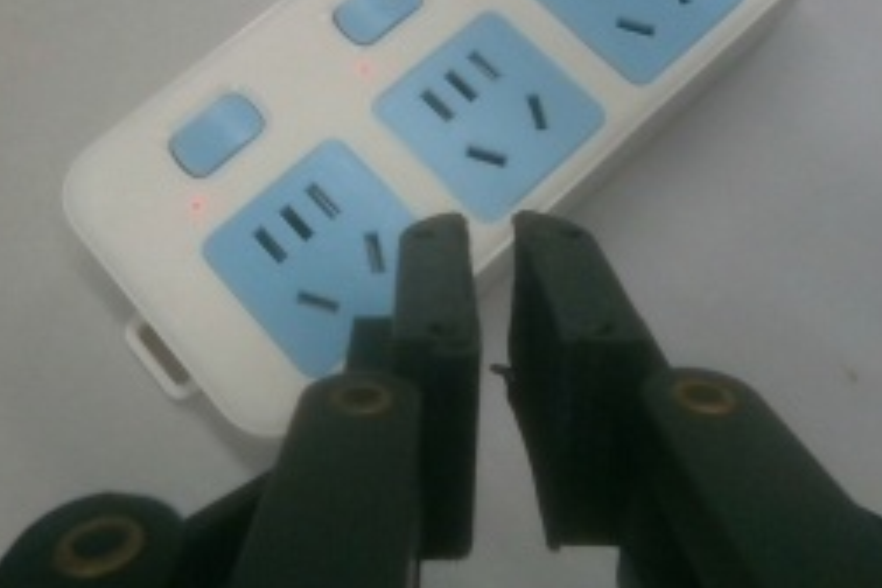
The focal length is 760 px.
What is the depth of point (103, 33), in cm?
18.9
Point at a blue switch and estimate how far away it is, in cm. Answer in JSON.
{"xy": [225, 127], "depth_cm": 14.8}
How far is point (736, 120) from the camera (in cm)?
17.9
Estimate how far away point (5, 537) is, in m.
0.153
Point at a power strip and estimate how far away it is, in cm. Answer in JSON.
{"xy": [491, 47], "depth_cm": 15.3}
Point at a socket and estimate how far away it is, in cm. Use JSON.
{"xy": [488, 110], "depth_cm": 14.9}
